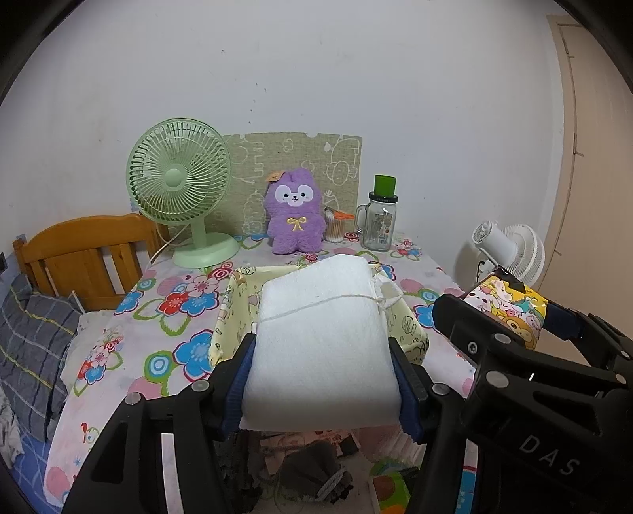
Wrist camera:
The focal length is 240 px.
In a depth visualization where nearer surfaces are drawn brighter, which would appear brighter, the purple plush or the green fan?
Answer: the green fan
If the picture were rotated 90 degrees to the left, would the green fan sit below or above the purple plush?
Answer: below
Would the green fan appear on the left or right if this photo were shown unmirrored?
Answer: left
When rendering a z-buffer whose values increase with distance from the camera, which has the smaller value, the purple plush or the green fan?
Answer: the green fan
